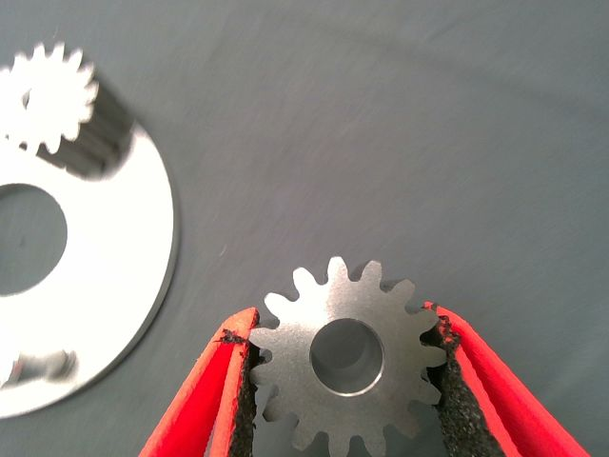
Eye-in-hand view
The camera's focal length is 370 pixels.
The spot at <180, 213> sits 6 inches from the camera.
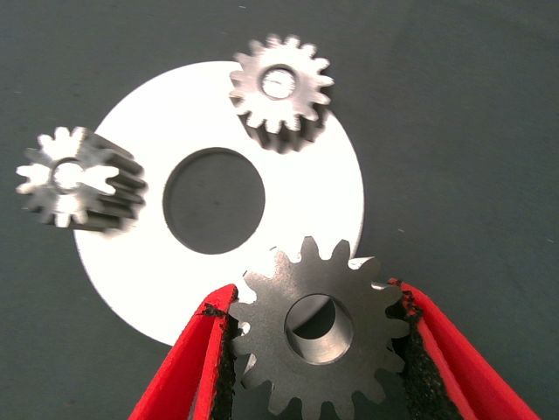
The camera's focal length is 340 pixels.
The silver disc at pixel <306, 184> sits 6 inches from the camera.
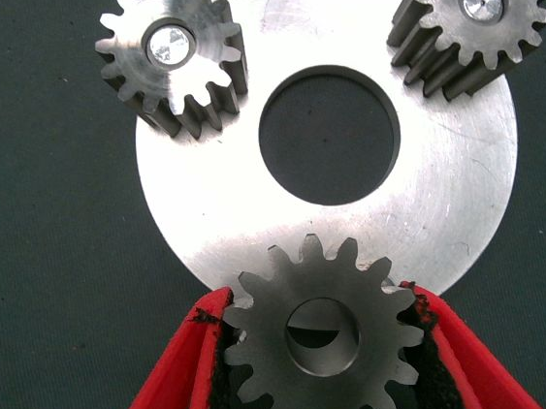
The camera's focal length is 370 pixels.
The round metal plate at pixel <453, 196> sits 5 inches from the camera.
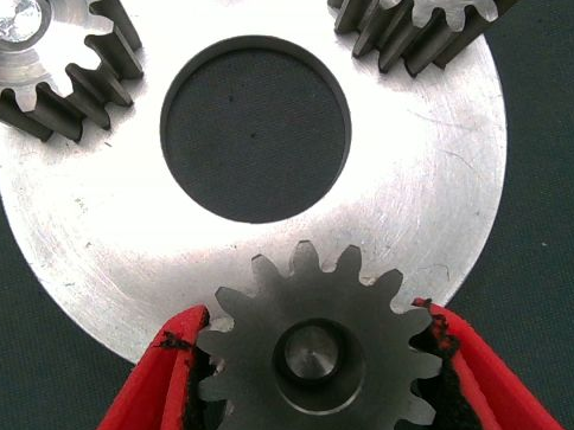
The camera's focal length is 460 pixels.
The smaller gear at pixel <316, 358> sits 3 inches from the camera.
